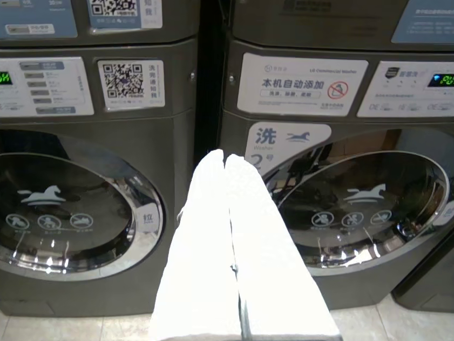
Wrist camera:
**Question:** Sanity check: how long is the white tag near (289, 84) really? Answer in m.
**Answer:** 0.190 metres

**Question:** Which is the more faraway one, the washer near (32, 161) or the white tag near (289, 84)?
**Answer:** the washer

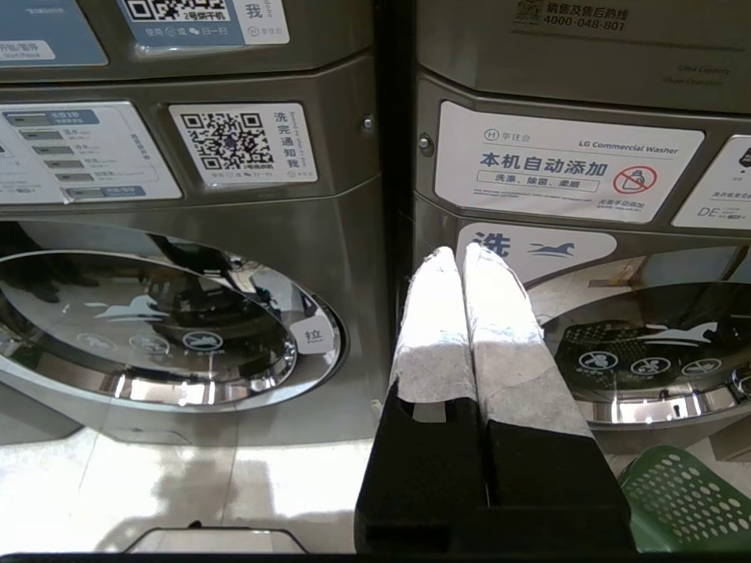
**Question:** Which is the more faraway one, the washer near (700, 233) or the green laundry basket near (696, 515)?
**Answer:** the green laundry basket

